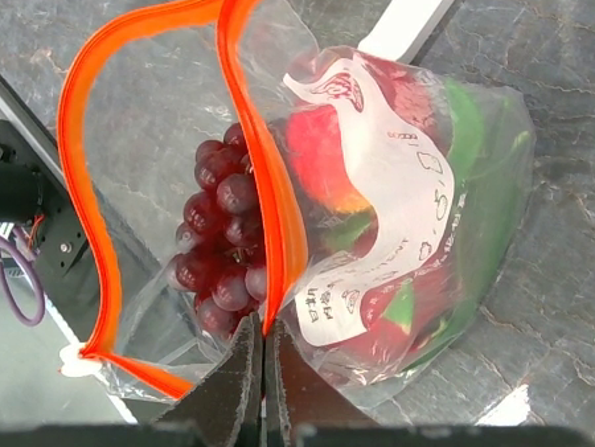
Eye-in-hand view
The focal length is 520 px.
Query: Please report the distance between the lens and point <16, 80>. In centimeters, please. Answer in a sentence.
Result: I'd say 57.7 cm.
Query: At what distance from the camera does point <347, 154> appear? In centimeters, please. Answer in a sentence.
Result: That's 18.9 cm.
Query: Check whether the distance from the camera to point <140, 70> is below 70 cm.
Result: yes
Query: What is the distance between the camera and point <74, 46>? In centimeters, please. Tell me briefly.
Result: Roughly 53.0 cm from the viewpoint.
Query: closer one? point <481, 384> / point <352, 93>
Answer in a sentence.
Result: Point <352, 93> is closest.
